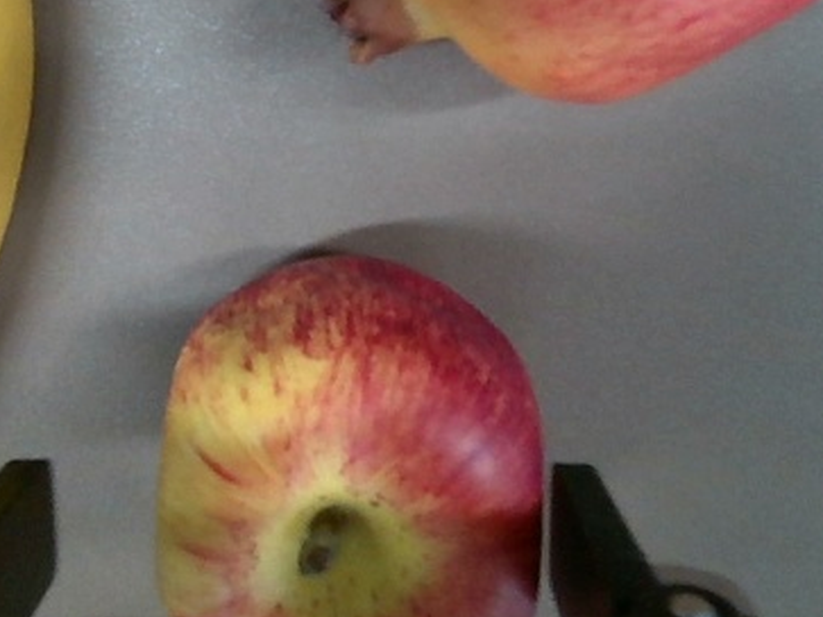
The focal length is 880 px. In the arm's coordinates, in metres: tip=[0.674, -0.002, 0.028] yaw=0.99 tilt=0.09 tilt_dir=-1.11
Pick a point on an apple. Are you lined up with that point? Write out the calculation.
Apple: at (352, 479)
Spot straight below the gripper: (301, 514)
Offset right in the picture ≈ 0.012 m
Offset up in the picture ≈ 0.024 m
Picture right, in the arm's axes = (cos(yaw), sin(yaw)) = (cos(0.99), sin(0.99)) = (0.549, 0.836)
Picture up, in the arm's axes = (-sin(yaw), cos(yaw)) = (-0.836, 0.549)
Move = offset right × picture right + offset up × picture up = 0.012 × (0.549, 0.836) + 0.024 × (-0.836, 0.549) = (-0.013, 0.023) m
New position = tip + move = (0.674, -0.002) + (-0.013, 0.023) = (0.661, 0.021) m
Distance to move = √((-0.013)² + 0.023²) = 0.026 m
Lined up (within 0.02 m)? 0.026 ≥ 0.02, so no
